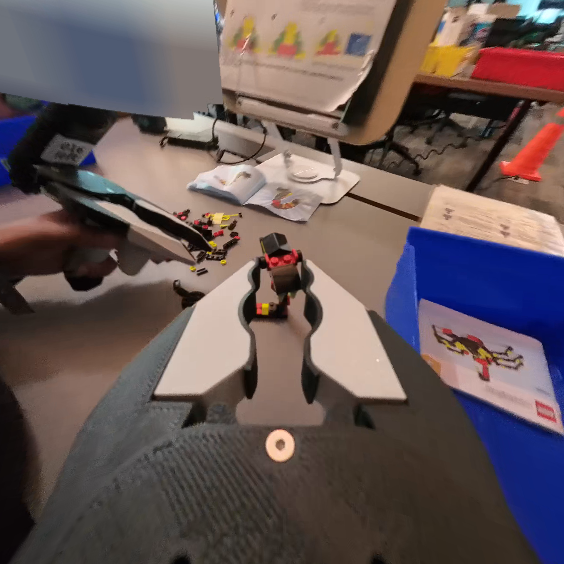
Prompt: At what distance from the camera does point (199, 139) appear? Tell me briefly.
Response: 62.4 cm or so.

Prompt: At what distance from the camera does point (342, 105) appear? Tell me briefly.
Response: 35.2 cm or so.

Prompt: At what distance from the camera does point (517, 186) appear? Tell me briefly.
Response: 211.4 cm or so.

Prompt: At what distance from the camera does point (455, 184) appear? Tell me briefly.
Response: 209.8 cm or so.

